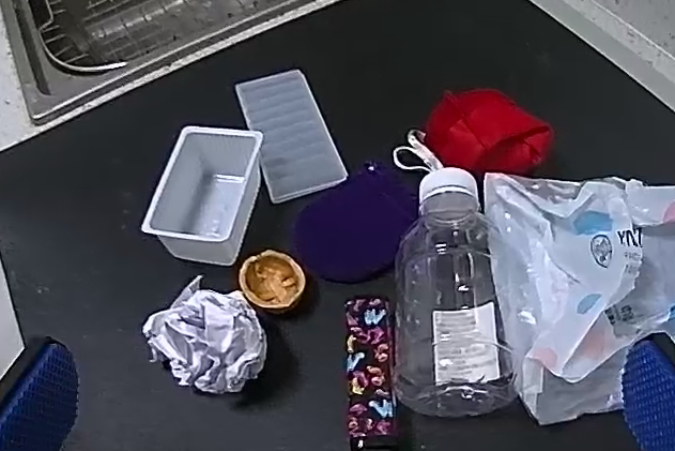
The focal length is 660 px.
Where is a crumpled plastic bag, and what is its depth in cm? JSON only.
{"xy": [614, 284], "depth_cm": 28.2}
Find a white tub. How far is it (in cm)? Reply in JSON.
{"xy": [204, 211], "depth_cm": 40.3}
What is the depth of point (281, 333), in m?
0.34
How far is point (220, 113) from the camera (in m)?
0.46
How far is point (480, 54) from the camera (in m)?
0.48
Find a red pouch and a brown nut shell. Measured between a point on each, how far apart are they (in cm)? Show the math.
Red pouch: at (491, 131), depth ≈ 37.0 cm
Brown nut shell: at (274, 281), depth ≈ 36.1 cm
Offset in the image plane ≈ 14.9 cm
Depth offset = 37.0 - 36.1 = 0.9 cm
Total distance = sqrt(offset in the image plane^2 + depth offset^2) = sqrt(14.9^2 + 0.9^2) = 14.9 cm
